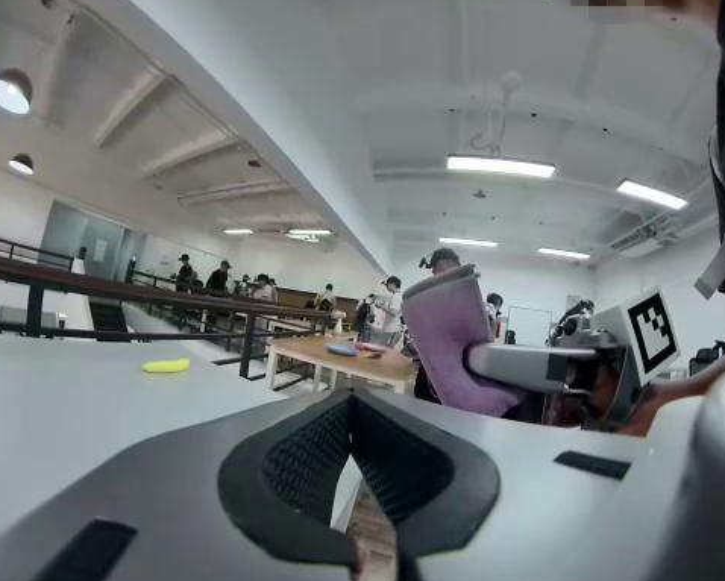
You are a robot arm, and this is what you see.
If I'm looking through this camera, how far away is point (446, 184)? 3.76 metres
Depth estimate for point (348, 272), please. 6.21 metres
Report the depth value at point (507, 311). 5.29 metres
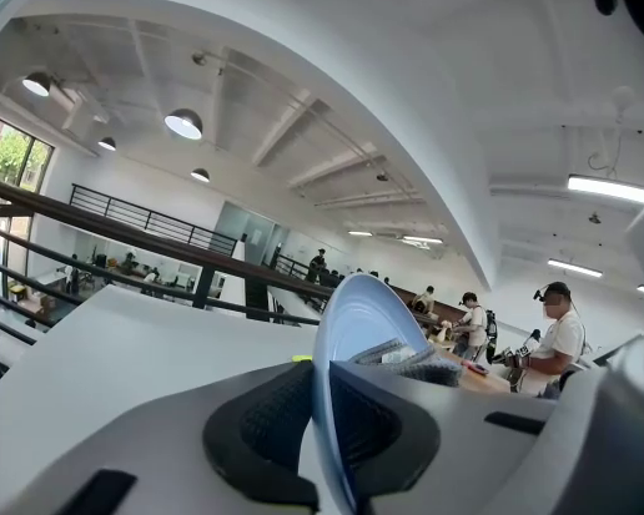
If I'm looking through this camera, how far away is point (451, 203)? 1.88 metres
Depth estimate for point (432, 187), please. 1.63 metres
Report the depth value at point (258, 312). 0.96 metres
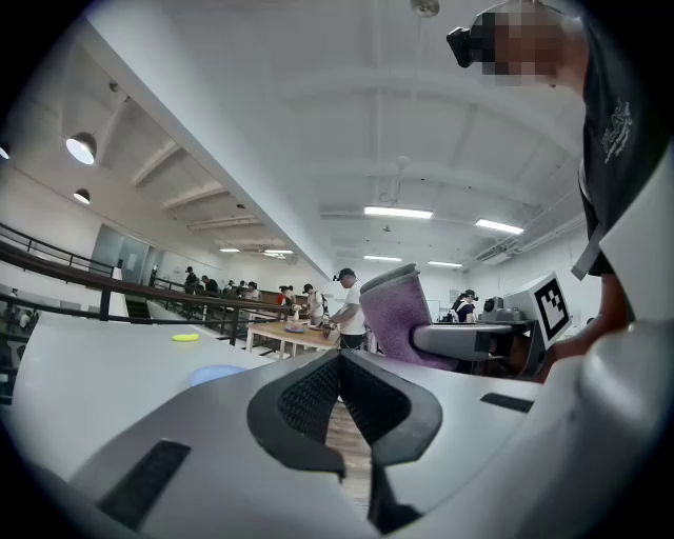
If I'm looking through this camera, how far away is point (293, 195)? 2.64 metres
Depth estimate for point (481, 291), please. 4.94 metres
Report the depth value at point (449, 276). 5.84 metres
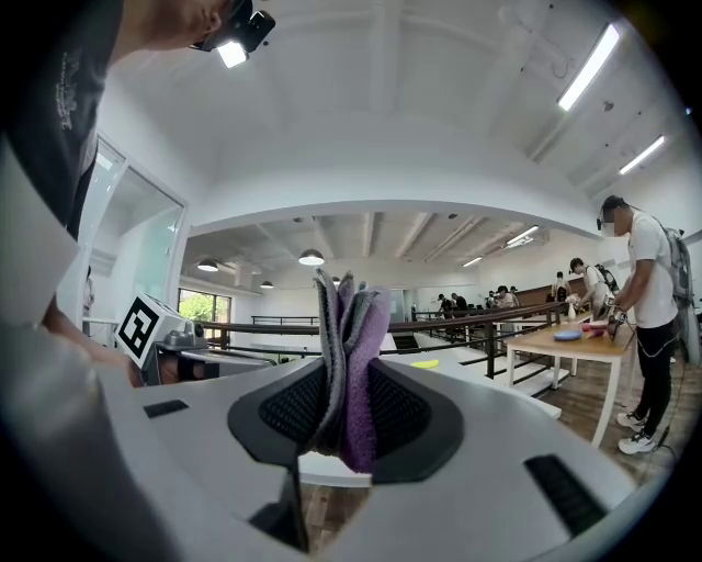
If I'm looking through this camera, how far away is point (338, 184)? 1.64 metres
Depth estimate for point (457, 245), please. 5.54 metres
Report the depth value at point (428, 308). 6.60 metres
